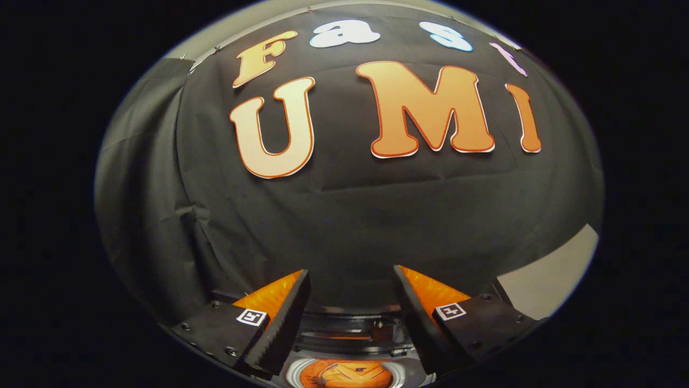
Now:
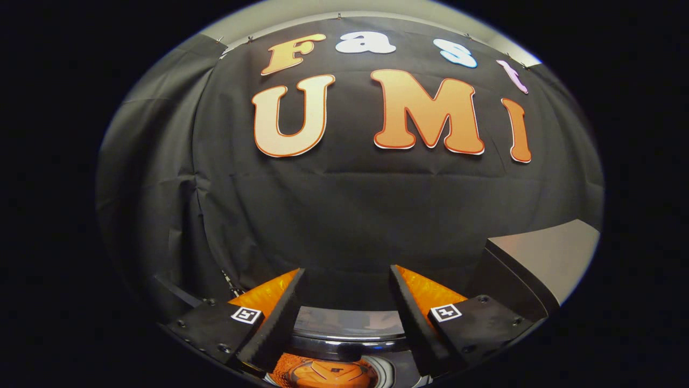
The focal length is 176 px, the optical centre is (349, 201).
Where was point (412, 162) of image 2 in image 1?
[417, 169]
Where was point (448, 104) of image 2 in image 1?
[451, 97]
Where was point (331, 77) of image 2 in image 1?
[310, 80]
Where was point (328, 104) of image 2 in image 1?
[311, 112]
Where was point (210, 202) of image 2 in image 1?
[214, 228]
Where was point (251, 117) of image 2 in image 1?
[233, 137]
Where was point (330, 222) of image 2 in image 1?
[338, 239]
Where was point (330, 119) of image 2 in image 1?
[317, 130]
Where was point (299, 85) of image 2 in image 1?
[276, 94]
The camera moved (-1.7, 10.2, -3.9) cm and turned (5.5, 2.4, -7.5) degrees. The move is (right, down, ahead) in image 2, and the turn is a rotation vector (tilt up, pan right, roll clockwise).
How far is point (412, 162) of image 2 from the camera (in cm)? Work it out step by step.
In image 1: (417, 169)
Lens distortion: too large to triangulate
Depth by eye ≈ 48.2 cm
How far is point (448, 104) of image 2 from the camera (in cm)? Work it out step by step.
In image 1: (451, 97)
Lens distortion: too large to triangulate
Depth by eye ≈ 41.9 cm
